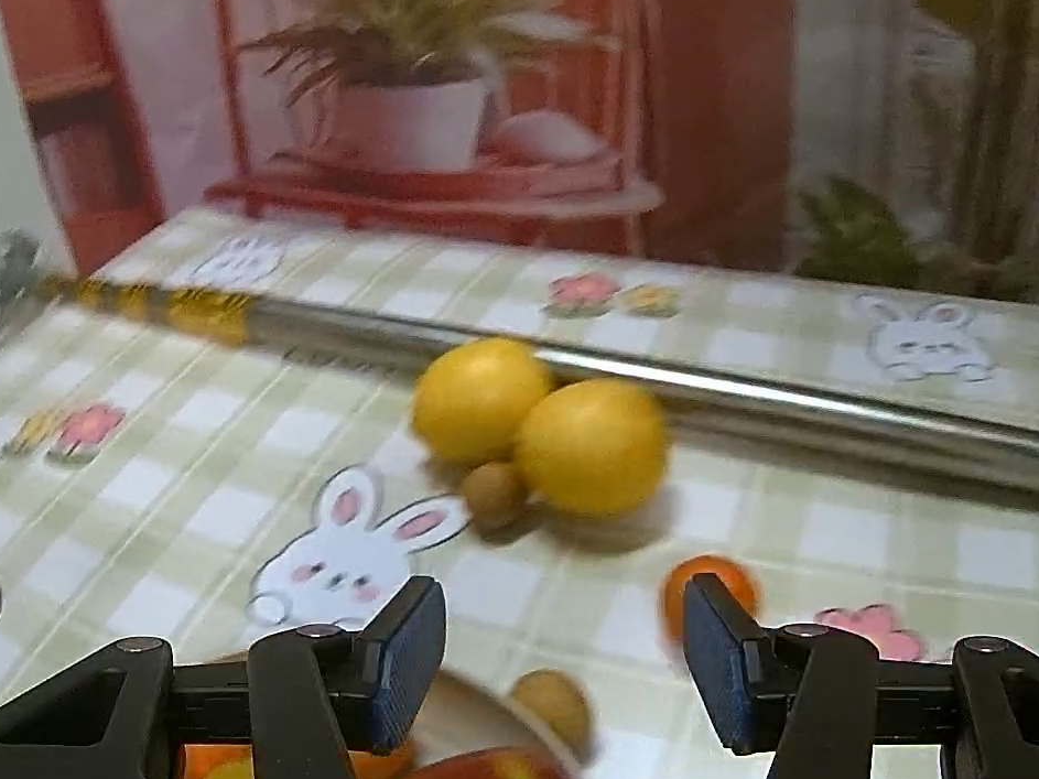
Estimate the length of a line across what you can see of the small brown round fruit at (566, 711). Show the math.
Actual size ≈ 2.9 cm
Edge pixels: (525, 674), (592, 734)
Size in pixels = √((592 - 525)² + (734 - 674)²) = 90 px
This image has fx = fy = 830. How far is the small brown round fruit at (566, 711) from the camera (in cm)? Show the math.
Distance from the camera = focal length × actual size / size in pixels = 830 × 2.9 / 90 = 26.7 cm
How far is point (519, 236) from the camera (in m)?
0.742
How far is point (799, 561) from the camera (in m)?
0.311
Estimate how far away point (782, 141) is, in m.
0.631
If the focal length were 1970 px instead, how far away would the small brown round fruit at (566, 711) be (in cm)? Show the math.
Distance from the camera = focal length × actual size / size in pixels = 1970 × 2.9 / 90 = 63.5 cm
